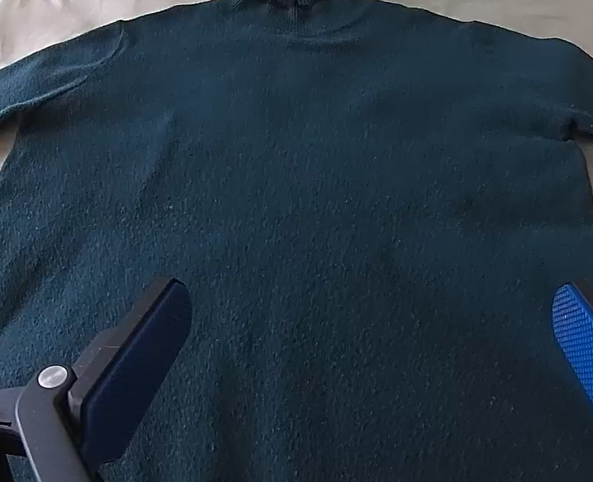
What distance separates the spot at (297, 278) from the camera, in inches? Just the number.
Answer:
9.9
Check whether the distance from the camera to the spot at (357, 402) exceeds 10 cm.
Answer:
yep
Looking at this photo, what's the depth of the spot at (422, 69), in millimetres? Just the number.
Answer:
349
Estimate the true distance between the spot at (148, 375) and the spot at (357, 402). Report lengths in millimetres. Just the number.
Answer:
139
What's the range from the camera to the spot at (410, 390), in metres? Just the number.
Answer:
0.211
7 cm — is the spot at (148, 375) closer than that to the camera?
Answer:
nope
